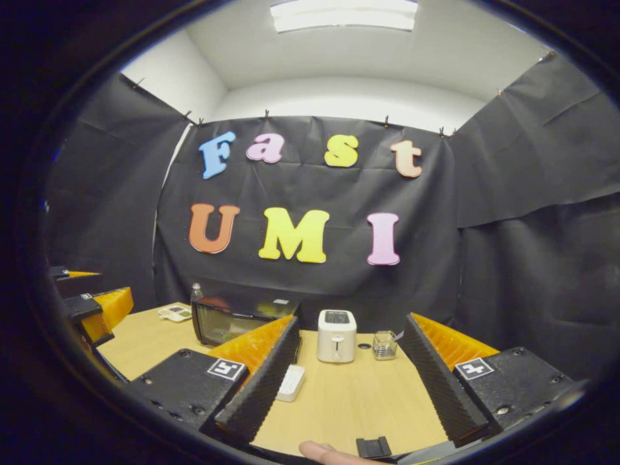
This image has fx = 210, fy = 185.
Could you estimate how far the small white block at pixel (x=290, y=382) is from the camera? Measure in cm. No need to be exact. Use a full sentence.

The small white block at pixel (x=290, y=382) lies at roughly 42 cm from the camera.

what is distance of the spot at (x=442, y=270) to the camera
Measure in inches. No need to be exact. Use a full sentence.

The spot at (x=442, y=270) lies at roughly 38 in from the camera.

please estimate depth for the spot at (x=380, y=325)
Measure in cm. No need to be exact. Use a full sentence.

Along the camera's viewing axis, the spot at (x=380, y=325) is 97 cm out.

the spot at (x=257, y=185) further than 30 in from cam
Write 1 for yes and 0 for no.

1

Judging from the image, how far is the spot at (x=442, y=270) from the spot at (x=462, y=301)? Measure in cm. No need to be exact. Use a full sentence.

distance from the spot at (x=442, y=270) to the spot at (x=462, y=301) is roughly 24 cm

